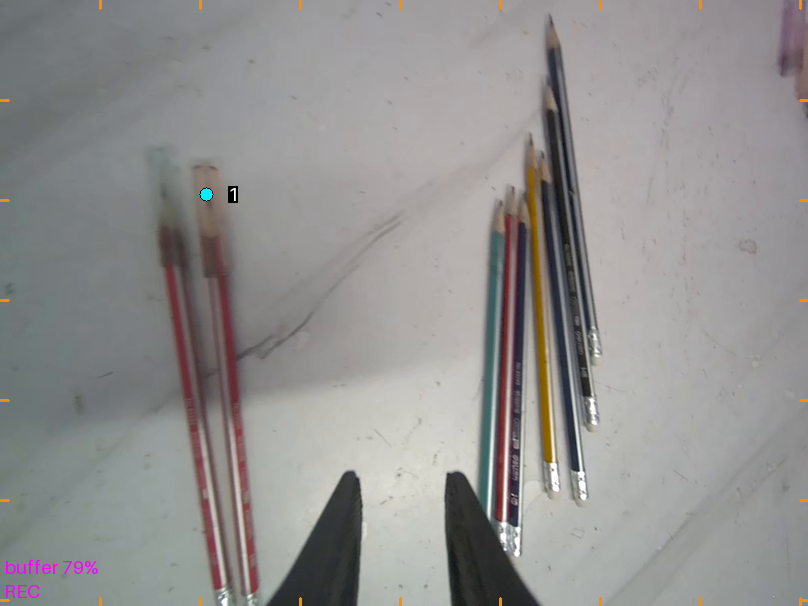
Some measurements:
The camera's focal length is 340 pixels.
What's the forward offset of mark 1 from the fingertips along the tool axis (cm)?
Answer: 9.9 cm
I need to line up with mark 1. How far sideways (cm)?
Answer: 9.3 cm to the left
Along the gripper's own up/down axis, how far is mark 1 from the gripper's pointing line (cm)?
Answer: 5.7 cm up
